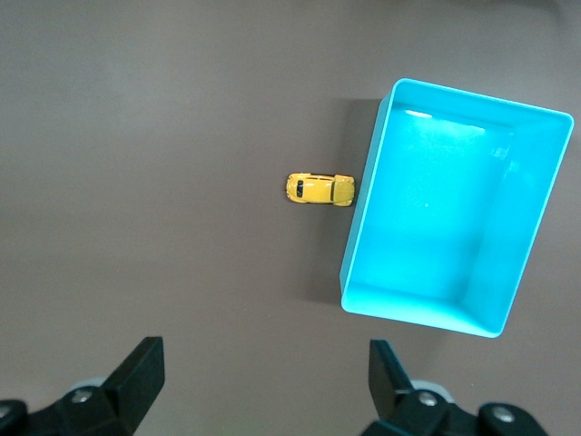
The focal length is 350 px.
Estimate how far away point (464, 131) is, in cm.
54.9
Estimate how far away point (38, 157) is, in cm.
55.0
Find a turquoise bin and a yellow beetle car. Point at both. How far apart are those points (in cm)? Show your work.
Turquoise bin: at (463, 163), depth ≈ 55.9 cm
Yellow beetle car: at (305, 186), depth ≈ 53.4 cm
Offset in the image plane ≈ 25.7 cm
Depth offset = 55.9 − 53.4 = 2.5 cm
Total distance = √(offset in the image plane² + depth offset²) = √(25.7² + 2.5²) = 25.8 cm
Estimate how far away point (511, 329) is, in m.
0.610
